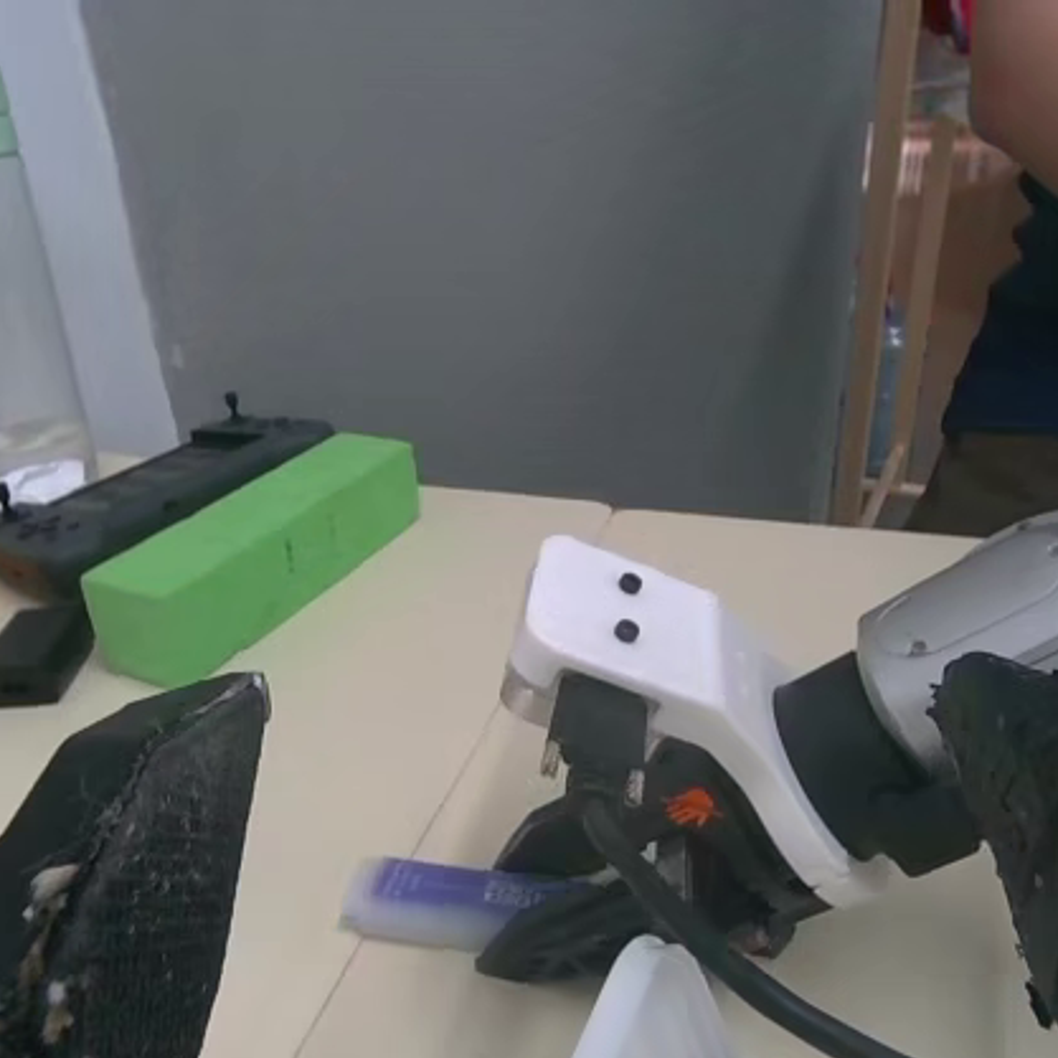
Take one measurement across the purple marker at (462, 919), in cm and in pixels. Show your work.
True size: about 2.7 cm
Edge pixels: (459, 951), (469, 868)
Apparent size = sqrt((469 - 459)^2 + (951 - 868)^2) = 84 px
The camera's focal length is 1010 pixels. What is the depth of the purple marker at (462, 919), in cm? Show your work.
Depth = focal length * true size / apparent size = 1010 * 2.7 / 84 = 32.5 cm
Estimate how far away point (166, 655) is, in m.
0.437
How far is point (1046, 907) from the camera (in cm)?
8.3
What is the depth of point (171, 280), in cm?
76.9
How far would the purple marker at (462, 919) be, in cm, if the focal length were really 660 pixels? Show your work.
Depth = focal length * true size / apparent size = 660 * 2.7 / 84 = 21.2 cm
